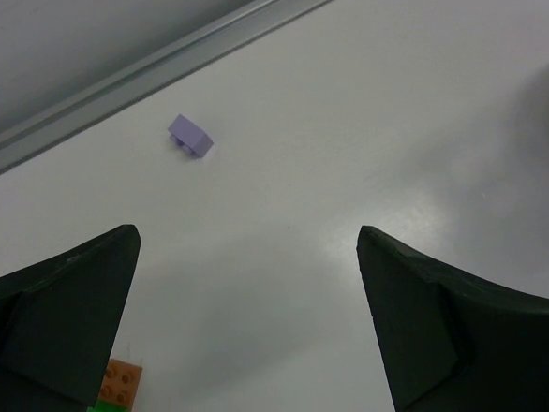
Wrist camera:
Operator: If a hook dragged the brown lego near 121,376 horizontally until it lined up with the picture's centre, would it move left or right?
Robot: right
Operator: After a pan to centre the purple lego near 187,135 that stops halfway, on which side of centre does the purple lego near 187,135 remain, left or right?
Robot: left
